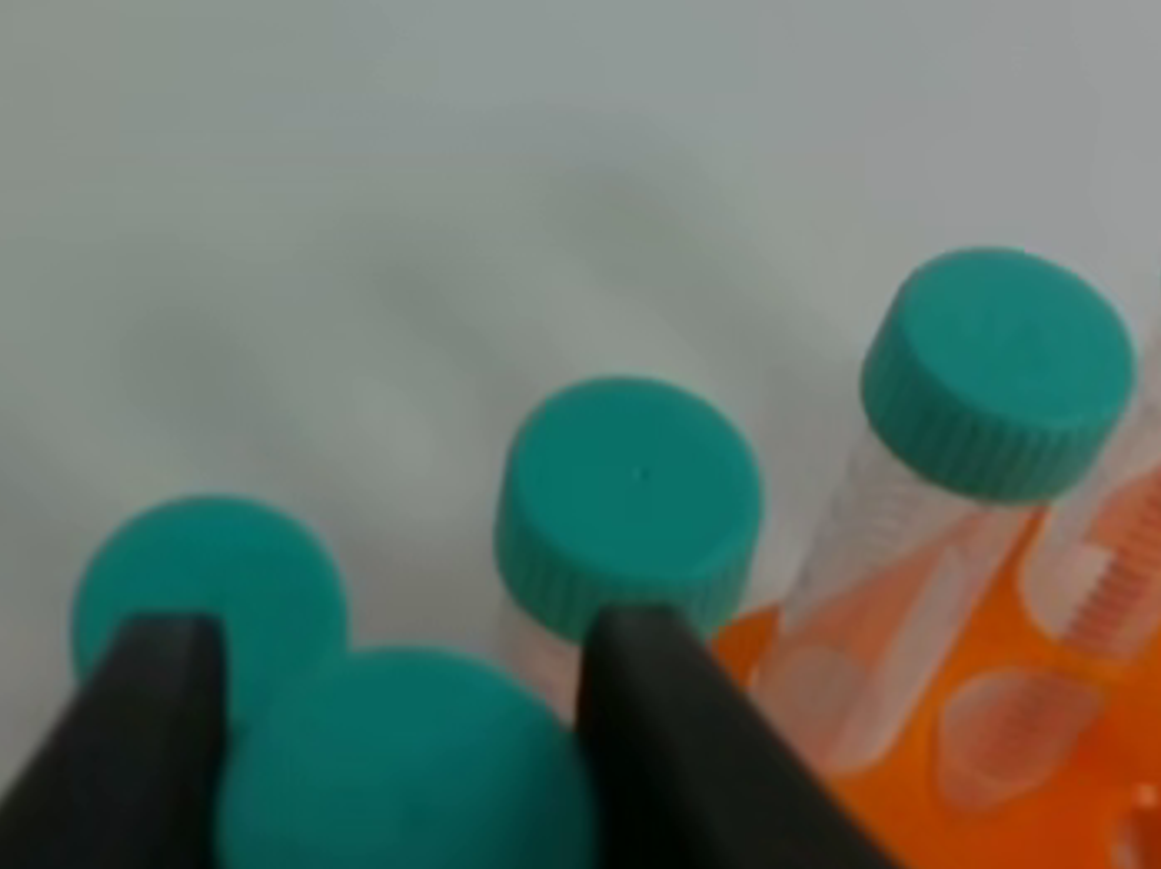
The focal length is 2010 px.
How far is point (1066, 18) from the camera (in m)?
0.401
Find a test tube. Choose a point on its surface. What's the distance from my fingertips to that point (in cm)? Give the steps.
Where the fingertips would meet: at (408, 757), depth ≈ 12.4 cm
Test tube: at (407, 847), depth ≈ 10.2 cm
Ahead = object depth - fingertip depth = 10.2 - 12.4 = -2.2 cm
Right of the fingertips ≈ -0.1 cm
Down from the fingertips ≈ -0.1 cm
Distance = √(ahead² + right² + down²) = √((-2.2)² + (-0.1)² + (-0.1)²) = 2.2 cm
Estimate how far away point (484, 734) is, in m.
0.107
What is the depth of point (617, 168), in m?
0.363
